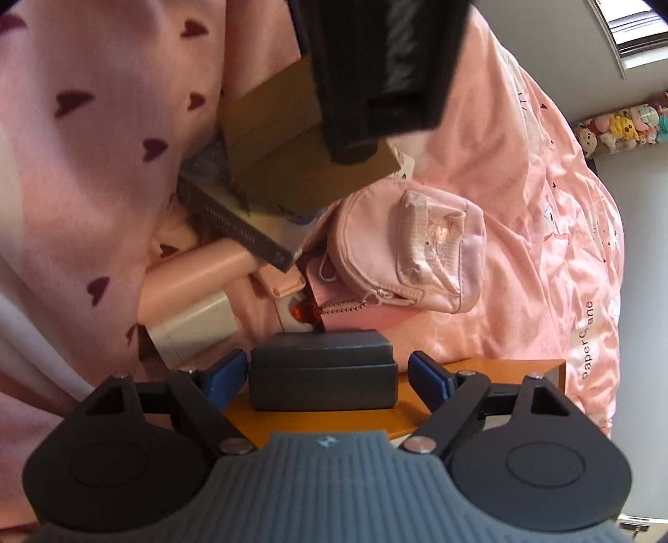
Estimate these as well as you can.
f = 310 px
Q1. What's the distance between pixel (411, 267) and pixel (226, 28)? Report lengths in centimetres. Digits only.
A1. 17.3

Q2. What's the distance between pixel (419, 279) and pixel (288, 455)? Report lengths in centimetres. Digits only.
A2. 15.2

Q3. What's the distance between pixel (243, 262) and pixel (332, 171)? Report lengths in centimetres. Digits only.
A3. 7.5

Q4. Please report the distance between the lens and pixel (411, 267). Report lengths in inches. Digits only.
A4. 7.4

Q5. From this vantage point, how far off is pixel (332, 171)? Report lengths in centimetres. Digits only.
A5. 12.8

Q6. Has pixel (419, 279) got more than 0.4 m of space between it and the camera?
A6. No.

